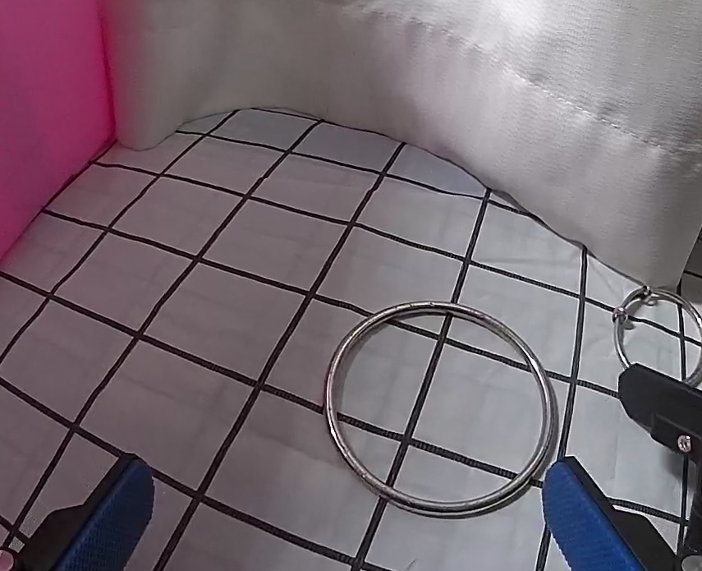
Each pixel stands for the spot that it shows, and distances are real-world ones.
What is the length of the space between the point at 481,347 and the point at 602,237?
0.070 meters

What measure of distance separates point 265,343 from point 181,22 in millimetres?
152

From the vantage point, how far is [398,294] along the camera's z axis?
17.6 cm

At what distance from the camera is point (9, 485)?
0.392ft

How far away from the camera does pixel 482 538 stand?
0.120 meters

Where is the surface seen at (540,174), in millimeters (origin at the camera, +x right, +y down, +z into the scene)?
(72, -43, 181)

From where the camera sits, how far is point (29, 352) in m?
0.152

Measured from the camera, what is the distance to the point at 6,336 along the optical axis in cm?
15.6

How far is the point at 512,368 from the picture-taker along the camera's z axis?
0.515ft

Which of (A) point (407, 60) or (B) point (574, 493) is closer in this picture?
(B) point (574, 493)

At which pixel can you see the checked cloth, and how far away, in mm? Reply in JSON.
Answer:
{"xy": [185, 297], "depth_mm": 171}

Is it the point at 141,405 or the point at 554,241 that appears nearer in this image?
the point at 141,405

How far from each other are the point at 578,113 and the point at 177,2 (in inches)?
6.71

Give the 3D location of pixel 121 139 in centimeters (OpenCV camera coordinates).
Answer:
(-11.6, -7.6, 23.2)

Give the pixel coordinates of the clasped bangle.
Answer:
(662, 338)

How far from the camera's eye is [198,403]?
0.144m

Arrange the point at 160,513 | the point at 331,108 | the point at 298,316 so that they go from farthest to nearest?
the point at 331,108, the point at 298,316, the point at 160,513

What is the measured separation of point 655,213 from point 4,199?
0.249m

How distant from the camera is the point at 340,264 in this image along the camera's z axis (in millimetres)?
183
